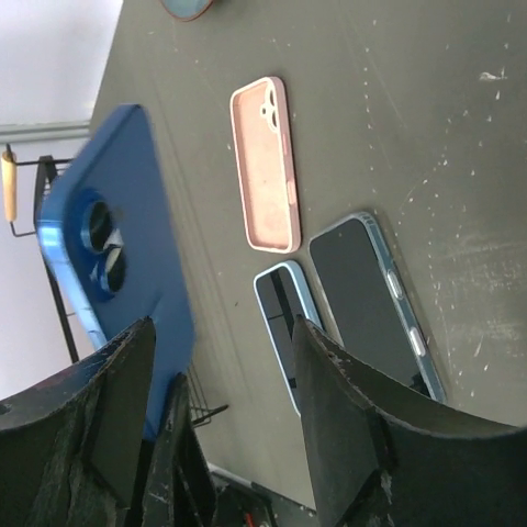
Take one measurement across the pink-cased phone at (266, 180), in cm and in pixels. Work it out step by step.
True size ≈ 15.5 cm
Opposite edges: (255, 81), (275, 251)
Size in the image = sqrt((275 - 255)^2 + (251 - 81)^2) = 171 px
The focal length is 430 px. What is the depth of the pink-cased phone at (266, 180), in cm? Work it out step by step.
Depth = focal length * true size / size in the image = 430 * 15.5 / 171 = 39.0 cm
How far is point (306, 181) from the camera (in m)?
0.360
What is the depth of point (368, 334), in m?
0.324
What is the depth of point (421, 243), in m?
0.277
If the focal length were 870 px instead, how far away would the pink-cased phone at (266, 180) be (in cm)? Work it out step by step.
Depth = focal length * true size / size in the image = 870 * 15.5 / 171 = 78.9 cm
